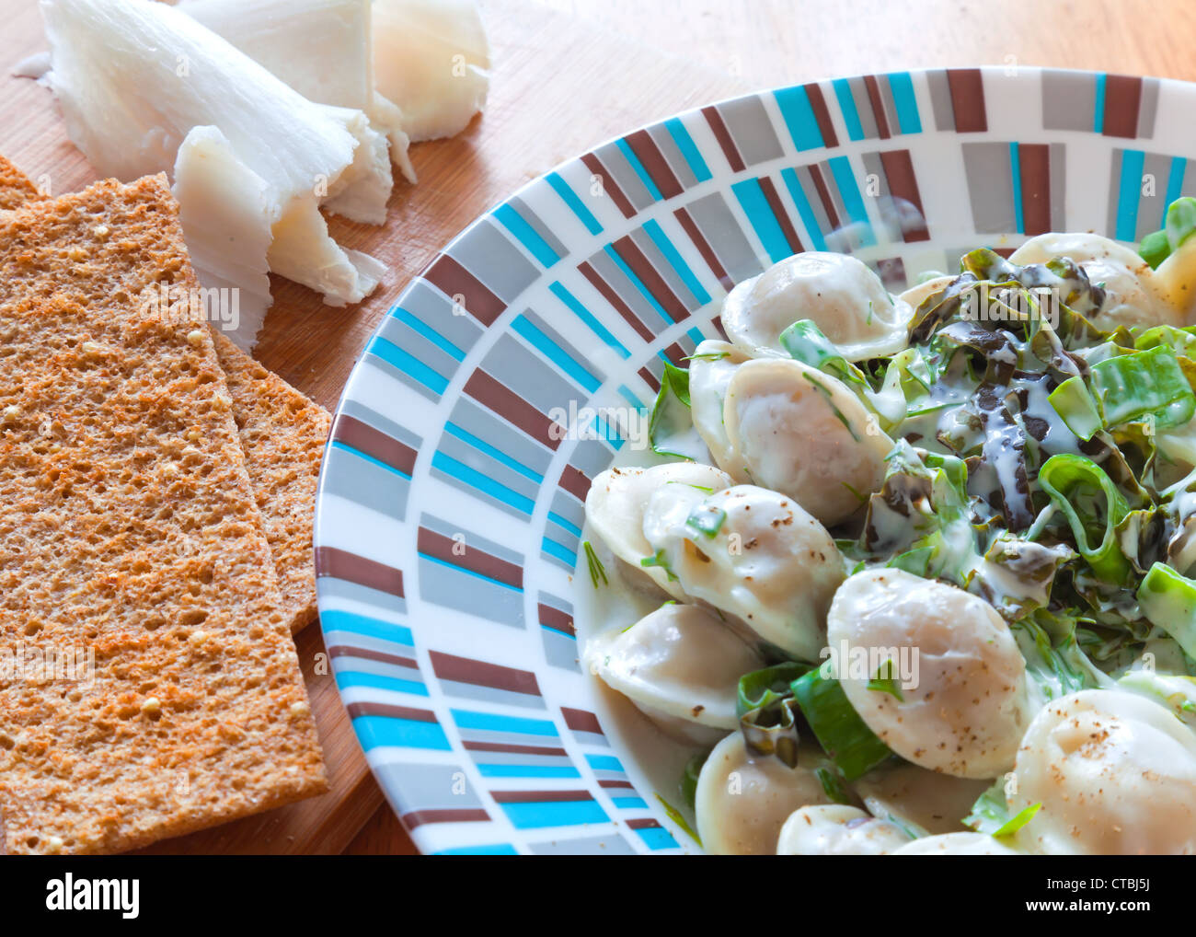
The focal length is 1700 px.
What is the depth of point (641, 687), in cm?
25.2
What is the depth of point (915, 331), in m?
0.299
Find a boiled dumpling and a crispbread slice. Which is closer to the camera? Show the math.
Boiled dumpling: at (946, 678), depth ≈ 23.8 cm
Crispbread slice: at (280, 467), depth ≈ 31.1 cm
Depths: 23.8 < 31.1
Answer: boiled dumpling
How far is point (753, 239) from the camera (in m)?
0.321
